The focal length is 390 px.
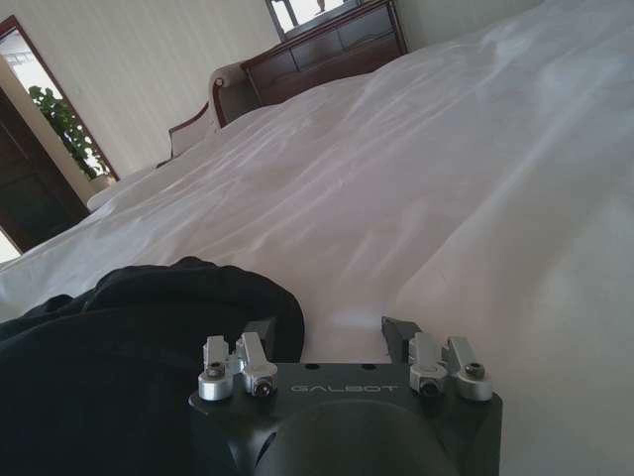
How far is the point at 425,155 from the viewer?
0.38 meters

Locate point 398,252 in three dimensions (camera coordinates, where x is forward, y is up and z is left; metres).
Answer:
(0.267, -0.008, -0.060)

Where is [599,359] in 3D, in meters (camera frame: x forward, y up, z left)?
(0.145, -0.045, -0.109)

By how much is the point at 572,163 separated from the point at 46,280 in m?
0.65

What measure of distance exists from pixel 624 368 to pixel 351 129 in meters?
0.50

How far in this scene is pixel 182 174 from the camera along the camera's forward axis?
2.992 ft

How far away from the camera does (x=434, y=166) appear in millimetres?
354

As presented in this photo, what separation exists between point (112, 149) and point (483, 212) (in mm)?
4522

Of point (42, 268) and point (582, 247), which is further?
point (42, 268)

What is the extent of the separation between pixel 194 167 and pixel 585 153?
83.8cm

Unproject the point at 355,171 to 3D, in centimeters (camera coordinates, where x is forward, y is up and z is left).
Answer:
(40.7, 7.3, -4.5)

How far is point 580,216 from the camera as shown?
8.49 inches

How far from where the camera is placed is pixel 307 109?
939 millimetres

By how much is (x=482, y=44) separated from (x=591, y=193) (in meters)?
0.74

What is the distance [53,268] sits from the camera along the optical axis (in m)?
0.57

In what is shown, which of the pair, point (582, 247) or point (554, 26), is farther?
point (554, 26)

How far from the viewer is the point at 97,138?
4.05 meters

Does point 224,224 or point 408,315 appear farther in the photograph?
point 224,224

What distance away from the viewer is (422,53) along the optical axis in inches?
42.69

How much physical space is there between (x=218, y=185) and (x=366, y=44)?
2423 mm

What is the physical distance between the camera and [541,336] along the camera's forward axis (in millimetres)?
165

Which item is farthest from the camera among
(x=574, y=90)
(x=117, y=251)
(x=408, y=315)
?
(x=117, y=251)

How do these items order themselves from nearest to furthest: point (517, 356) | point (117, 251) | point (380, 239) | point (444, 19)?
point (517, 356)
point (380, 239)
point (117, 251)
point (444, 19)
